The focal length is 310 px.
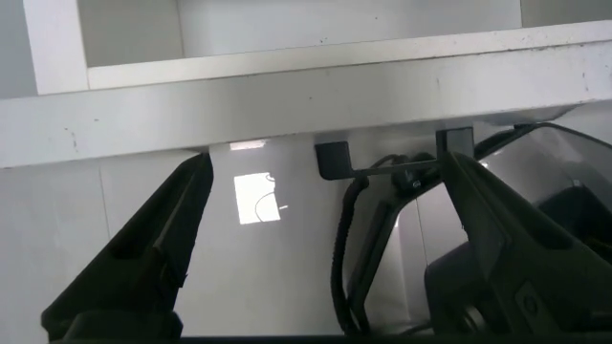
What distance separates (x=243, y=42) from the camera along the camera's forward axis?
1.050 feet

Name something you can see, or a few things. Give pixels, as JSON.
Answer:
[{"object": "handle", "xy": [333, 160]}]

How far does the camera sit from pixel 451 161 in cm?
12.0

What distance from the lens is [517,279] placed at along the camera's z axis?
0.272ft
